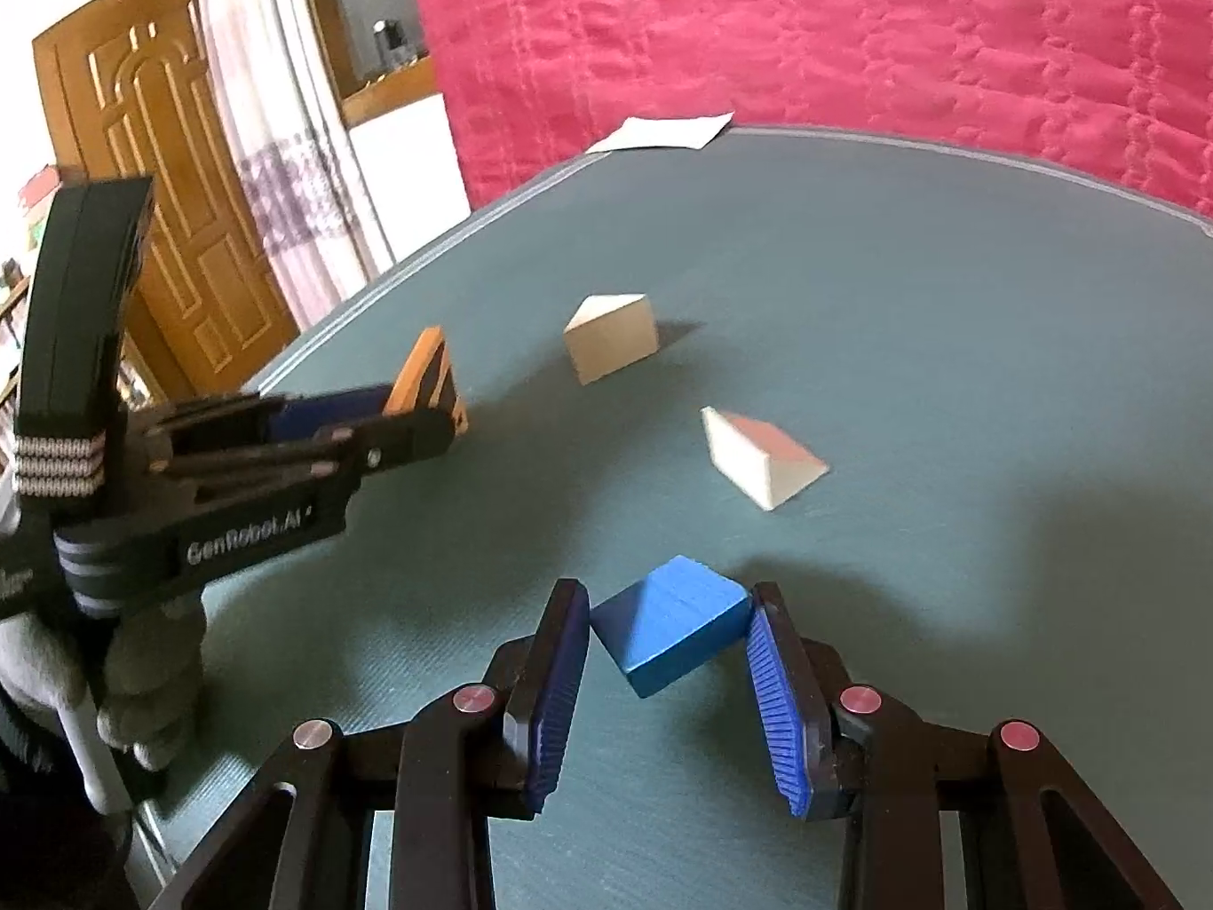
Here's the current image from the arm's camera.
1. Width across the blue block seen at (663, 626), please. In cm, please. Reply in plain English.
The real-world width of the blue block seen at (663, 626) is close to 2.8 centimetres.
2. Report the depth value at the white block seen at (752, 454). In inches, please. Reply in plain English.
The range from the camera to the white block seen at (752, 454) is 6.4 inches.
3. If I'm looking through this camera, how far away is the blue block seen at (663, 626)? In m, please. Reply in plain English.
The camera is separated from the blue block seen at (663, 626) by 0.104 metres.
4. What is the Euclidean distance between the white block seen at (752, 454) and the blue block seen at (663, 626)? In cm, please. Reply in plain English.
Between the white block seen at (752, 454) and the blue block seen at (663, 626), the distance is 7.3 centimetres.
